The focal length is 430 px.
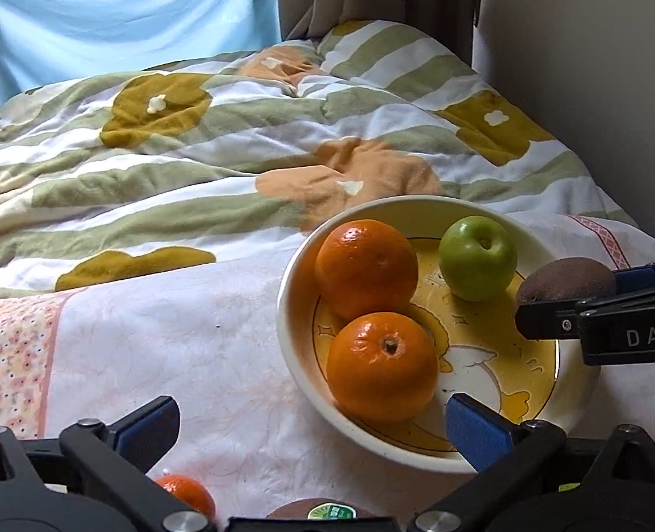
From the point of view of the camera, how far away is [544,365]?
244 millimetres

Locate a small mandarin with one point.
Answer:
(184, 493)

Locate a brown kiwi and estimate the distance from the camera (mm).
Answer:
(566, 281), 194 mm

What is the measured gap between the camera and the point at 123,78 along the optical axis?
0.89 metres

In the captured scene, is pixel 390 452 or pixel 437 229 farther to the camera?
pixel 437 229

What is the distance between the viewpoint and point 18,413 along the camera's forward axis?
8.83 inches

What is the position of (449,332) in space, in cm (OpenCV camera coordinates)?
(7.8, 4.2, 26.4)

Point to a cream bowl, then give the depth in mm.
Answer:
(296, 272), 260 mm

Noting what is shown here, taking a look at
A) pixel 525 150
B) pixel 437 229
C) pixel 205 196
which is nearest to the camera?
pixel 437 229

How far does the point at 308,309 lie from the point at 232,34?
1.31m

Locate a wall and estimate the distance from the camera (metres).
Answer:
[634, 49], 0.649 metres

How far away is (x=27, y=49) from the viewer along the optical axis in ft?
3.43

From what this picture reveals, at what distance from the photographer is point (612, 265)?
310 millimetres

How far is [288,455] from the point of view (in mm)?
216

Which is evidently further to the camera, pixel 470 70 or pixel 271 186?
pixel 470 70

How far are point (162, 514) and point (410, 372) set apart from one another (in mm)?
157

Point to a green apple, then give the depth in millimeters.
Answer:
(478, 258), 249 millimeters

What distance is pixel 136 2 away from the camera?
109.1cm

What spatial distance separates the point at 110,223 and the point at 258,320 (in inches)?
19.02

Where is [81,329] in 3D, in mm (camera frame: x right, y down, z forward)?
(-179, 44, 273)

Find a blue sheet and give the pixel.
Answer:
(106,3)

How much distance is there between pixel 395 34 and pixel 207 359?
0.98 metres

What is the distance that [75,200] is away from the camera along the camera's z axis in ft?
2.17
